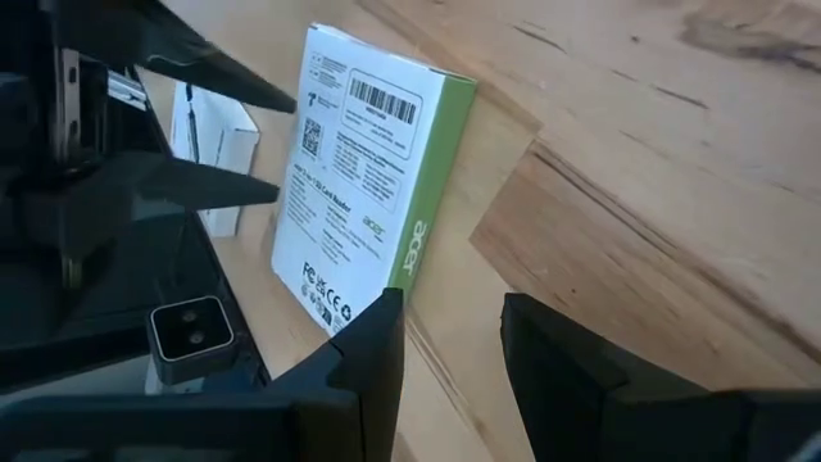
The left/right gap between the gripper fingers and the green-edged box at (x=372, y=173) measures 1.1 in left.
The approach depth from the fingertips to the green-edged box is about 2.0 in.
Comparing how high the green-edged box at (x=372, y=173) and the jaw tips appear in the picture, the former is higher.
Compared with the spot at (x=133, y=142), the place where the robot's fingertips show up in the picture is lower.
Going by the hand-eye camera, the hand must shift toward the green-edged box up.
